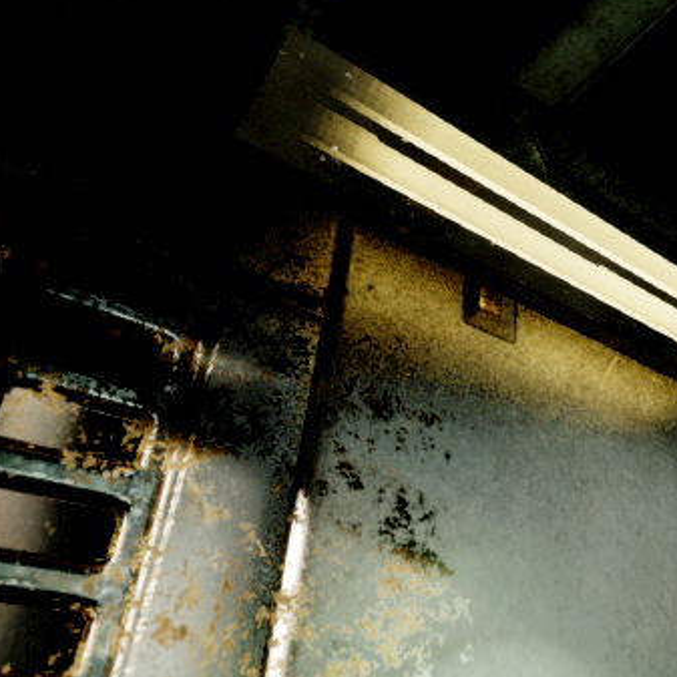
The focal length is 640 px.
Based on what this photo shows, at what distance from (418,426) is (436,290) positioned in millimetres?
310

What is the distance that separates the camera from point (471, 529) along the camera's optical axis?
1100mm

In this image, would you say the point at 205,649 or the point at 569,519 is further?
the point at 569,519

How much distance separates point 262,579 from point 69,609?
8.9 inches

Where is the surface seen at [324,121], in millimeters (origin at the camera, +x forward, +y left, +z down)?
(1116, 15, -361)

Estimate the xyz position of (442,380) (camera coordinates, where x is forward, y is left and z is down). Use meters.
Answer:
(1.21, -0.20, 0.08)

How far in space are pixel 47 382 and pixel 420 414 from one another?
0.58 m

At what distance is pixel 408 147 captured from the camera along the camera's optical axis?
1.16 m

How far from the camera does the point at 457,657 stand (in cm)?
99

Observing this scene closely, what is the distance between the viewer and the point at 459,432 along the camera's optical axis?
1.18 metres

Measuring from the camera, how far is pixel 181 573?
84cm

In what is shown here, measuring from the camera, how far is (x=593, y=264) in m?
1.33

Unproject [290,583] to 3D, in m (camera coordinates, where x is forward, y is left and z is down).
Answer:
(0.92, 0.06, 0.35)

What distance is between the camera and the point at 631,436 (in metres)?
1.41

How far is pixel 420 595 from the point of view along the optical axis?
101 centimetres

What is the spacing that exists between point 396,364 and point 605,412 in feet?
1.86

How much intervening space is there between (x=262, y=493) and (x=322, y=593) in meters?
0.17

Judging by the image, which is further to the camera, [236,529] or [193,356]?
[193,356]

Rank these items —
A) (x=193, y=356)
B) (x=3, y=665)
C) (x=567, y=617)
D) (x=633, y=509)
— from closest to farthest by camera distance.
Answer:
(x=3, y=665)
(x=193, y=356)
(x=567, y=617)
(x=633, y=509)

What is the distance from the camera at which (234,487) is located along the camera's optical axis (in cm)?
92

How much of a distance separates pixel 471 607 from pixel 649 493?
595 mm

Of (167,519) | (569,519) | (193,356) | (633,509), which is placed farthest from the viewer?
(633,509)

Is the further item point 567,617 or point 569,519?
point 569,519
